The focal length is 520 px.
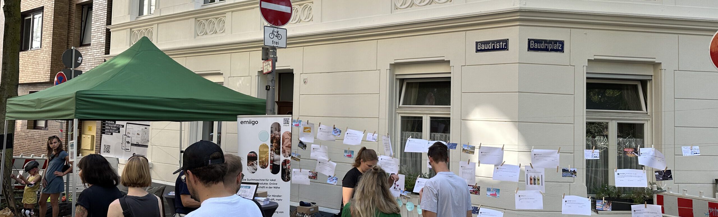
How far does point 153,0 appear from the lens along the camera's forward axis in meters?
13.6

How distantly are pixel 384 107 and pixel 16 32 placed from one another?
24.8ft

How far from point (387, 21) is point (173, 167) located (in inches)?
274

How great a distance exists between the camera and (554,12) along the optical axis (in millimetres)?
7391

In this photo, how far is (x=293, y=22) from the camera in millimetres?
10305

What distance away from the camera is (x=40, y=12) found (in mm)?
19453

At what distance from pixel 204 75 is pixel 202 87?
161 inches

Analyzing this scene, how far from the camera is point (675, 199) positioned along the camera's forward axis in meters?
6.87

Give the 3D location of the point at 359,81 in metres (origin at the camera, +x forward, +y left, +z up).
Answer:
(9.21, -0.01, 0.49)

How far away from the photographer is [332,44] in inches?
379

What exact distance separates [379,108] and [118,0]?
30.9 feet

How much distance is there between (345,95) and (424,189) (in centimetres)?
481

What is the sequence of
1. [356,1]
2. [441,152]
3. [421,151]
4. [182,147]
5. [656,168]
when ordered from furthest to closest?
[182,147]
[356,1]
[421,151]
[656,168]
[441,152]

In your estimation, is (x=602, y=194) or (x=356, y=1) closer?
(x=602, y=194)

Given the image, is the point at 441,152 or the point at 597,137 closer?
the point at 441,152

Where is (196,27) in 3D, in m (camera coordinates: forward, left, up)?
(12.18, 3.84, 1.92)

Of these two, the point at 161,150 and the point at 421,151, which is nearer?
the point at 421,151

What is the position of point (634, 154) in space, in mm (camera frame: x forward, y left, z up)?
(7547, -4042, -676)

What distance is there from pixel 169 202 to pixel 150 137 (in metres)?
6.54

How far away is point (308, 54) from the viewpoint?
32.8 ft

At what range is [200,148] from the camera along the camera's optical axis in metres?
2.54

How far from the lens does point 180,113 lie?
7.63m

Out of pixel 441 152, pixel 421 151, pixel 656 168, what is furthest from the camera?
pixel 421 151
